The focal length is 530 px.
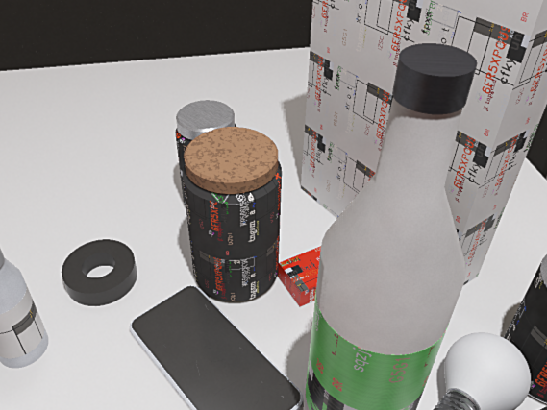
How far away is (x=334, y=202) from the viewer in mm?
577

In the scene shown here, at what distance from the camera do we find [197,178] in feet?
1.34

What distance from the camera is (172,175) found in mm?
638

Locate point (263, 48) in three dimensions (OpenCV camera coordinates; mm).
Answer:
(-46, -751, 2498)

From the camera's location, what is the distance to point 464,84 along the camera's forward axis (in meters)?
0.21

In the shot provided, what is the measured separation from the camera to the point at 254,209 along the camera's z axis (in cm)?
42.0

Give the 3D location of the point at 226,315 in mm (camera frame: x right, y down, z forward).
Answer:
(-44, 101, 485)

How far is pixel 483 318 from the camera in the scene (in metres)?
0.49

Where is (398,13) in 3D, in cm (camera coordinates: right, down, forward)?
(9.5, -14.6, 40.5)

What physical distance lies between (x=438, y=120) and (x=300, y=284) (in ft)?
0.95

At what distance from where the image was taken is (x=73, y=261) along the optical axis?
0.50m

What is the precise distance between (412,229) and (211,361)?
25.3 centimetres

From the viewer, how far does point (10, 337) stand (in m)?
0.41

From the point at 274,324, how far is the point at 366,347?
20.1 cm

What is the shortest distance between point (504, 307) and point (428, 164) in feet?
1.07

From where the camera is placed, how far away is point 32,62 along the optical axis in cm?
236.9
